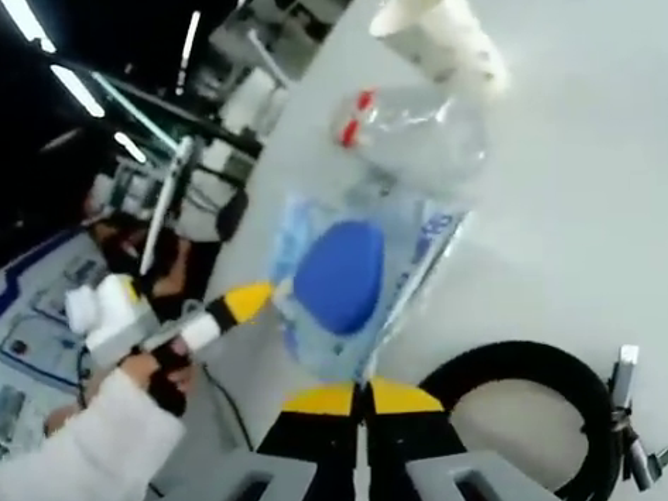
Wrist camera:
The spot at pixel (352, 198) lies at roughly 246 millimetres from the camera.
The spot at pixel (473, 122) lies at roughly 147 millimetres from the camera.
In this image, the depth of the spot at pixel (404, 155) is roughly 165 millimetres.
